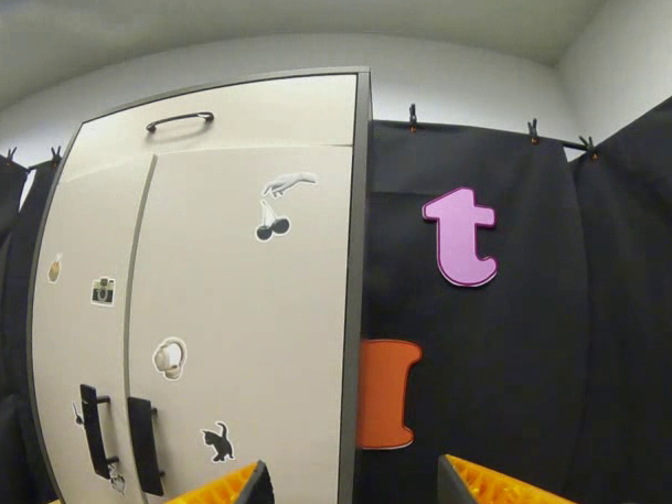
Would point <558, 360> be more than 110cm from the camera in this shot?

nope

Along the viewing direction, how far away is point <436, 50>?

185.8cm

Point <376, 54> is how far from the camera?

181.2cm

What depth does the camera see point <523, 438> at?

72.0cm

